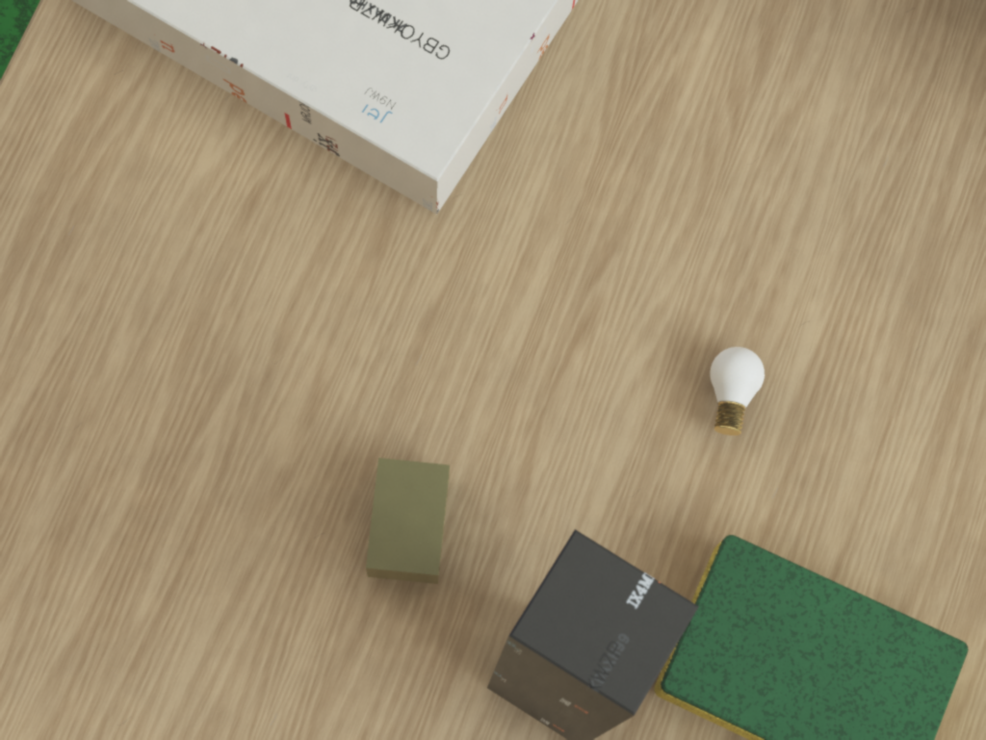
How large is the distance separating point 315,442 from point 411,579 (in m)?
0.072

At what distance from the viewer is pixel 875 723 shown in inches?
26.45

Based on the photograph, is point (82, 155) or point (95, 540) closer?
point (95, 540)

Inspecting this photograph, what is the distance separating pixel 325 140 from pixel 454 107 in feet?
0.207

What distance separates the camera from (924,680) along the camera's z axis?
677mm

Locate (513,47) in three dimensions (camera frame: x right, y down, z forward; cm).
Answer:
(0.9, -13.9, 72.9)

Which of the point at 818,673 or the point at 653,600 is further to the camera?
the point at 818,673

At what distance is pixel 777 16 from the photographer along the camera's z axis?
78.3cm

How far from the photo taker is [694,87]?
772 mm

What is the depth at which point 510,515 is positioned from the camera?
2.349 feet

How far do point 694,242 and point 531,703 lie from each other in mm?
223

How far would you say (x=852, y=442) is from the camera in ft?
2.396

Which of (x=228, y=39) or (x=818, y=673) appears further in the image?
(x=228, y=39)

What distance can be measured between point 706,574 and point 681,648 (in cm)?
3.5

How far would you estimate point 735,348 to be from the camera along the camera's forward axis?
0.721m

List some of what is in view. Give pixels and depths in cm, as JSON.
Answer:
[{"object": "box", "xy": [589, 642], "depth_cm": 51.6}, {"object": "sponge", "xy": [805, 656], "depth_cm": 67.8}]

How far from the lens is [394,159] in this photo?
718mm

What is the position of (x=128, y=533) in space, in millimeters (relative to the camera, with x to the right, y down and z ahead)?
(-152, 68, 708)
